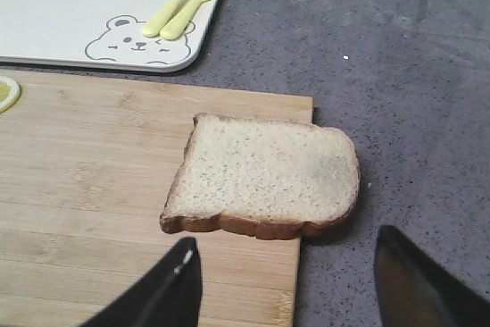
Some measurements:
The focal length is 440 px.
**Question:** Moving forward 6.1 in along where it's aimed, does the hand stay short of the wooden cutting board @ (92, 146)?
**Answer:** Yes

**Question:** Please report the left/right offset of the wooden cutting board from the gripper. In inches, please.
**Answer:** Left 6.4 in

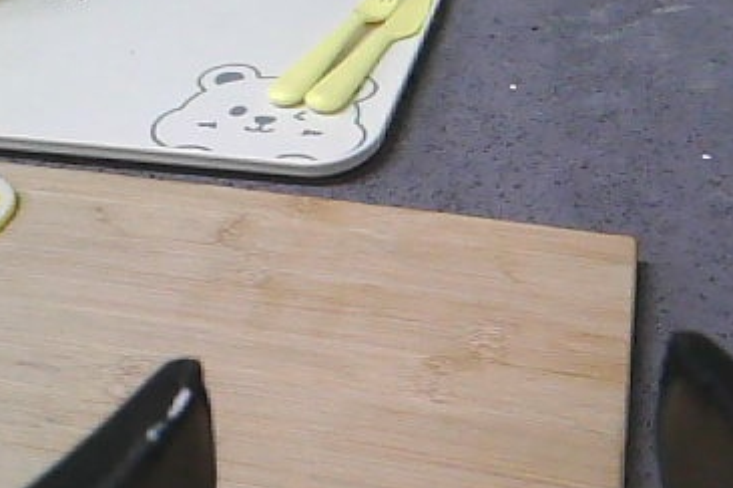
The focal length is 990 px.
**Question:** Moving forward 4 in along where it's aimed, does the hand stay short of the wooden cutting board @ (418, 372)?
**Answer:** Yes

